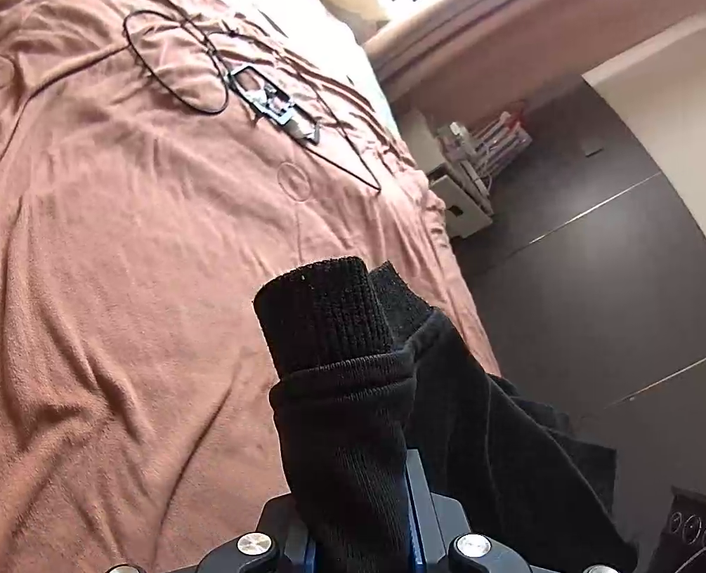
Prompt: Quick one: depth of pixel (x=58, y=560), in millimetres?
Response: 149 millimetres.

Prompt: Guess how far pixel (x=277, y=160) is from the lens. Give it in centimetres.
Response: 49.7 centimetres.

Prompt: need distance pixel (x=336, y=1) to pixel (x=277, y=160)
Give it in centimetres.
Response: 112.6 centimetres.

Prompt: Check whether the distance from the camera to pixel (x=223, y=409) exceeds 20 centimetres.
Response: Yep.

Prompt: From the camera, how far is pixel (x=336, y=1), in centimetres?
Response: 125.0 centimetres.

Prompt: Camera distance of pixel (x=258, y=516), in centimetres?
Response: 25.2 centimetres.

